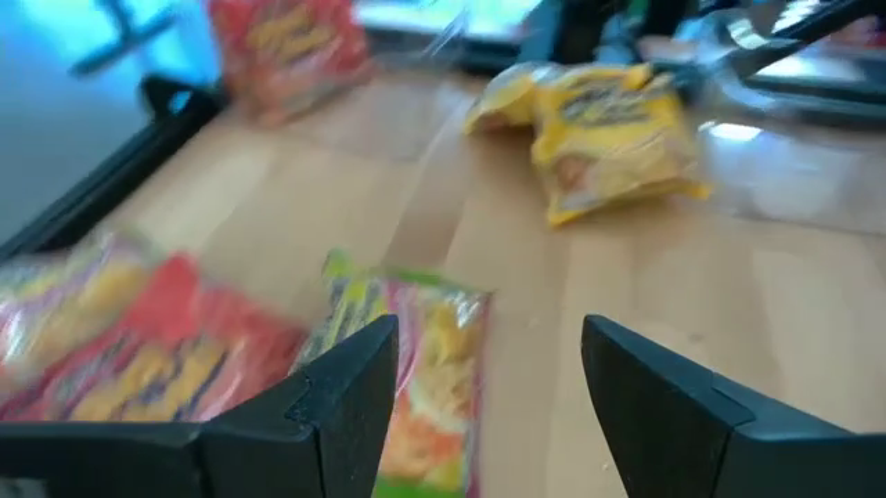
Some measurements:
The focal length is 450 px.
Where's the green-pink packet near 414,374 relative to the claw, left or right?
Left
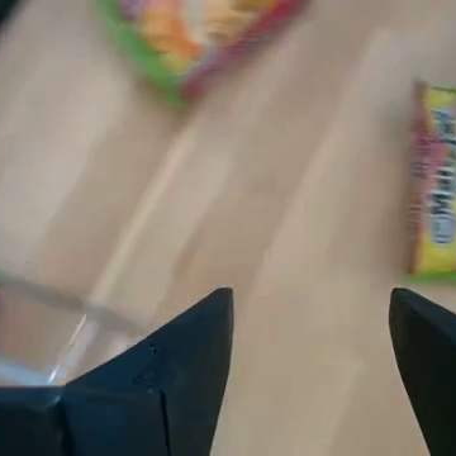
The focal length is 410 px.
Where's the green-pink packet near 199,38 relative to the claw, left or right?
Left
